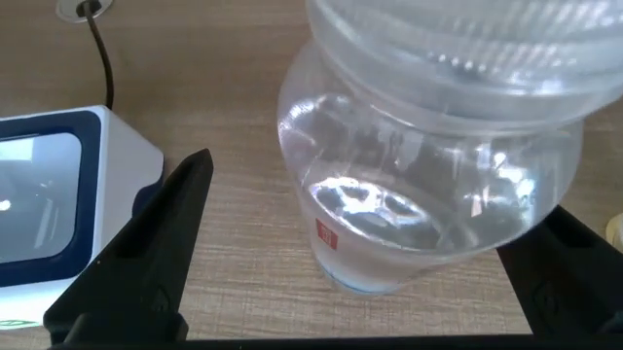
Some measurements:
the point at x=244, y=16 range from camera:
31.4 cm
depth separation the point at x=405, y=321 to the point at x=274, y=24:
12.0 cm
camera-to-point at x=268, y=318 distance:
19.0 cm
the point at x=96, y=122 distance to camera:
17.5 cm
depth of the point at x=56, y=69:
28.5 cm
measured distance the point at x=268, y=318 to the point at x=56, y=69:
29.0 cm
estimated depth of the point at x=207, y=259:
20.7 cm
